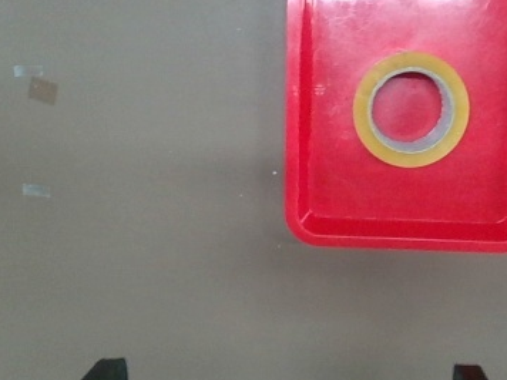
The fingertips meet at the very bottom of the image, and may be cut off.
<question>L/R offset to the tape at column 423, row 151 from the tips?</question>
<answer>Close to 10.5 cm to the right.</answer>
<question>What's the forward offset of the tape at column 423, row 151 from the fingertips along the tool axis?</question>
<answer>Roughly 38.2 cm.</answer>
